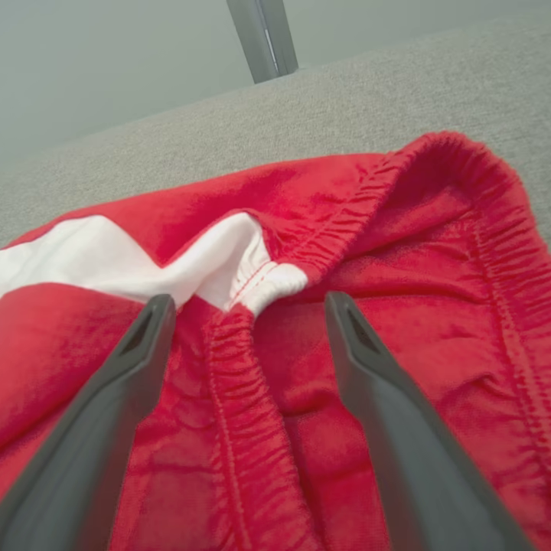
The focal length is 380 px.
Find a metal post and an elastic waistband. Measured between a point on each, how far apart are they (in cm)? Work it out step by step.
Metal post: pixel (262, 38), depth: about 53.4 cm
Elastic waistband: pixel (236, 329), depth: about 10.7 cm
Offset across the image: about 35.4 cm
Depth offset = 53.4 - 10.7 = 42.7 cm
Total distance = sqrt(offset across the image^2 + depth offset^2) = sqrt(35.4^2 + 42.7^2) = 55.5 cm
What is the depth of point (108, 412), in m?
0.07
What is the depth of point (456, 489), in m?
0.06
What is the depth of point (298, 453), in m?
0.10
